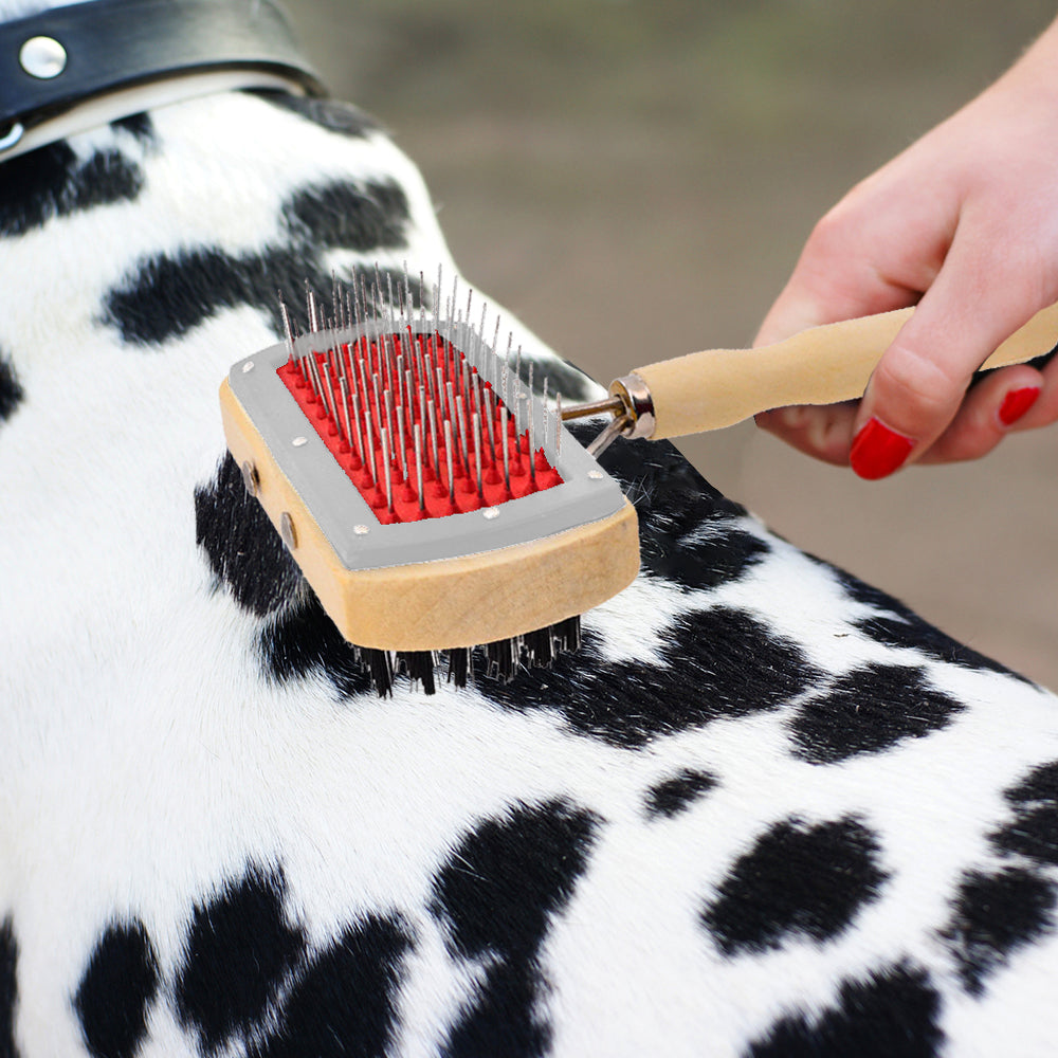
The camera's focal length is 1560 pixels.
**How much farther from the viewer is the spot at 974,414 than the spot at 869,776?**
13.2 centimetres

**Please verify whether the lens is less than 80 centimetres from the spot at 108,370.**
Yes

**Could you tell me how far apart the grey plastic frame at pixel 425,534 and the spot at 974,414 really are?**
21.8 centimetres

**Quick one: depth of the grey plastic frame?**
33.1 centimetres

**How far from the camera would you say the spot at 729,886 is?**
33.0 centimetres

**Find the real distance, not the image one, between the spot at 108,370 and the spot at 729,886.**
20.4 centimetres

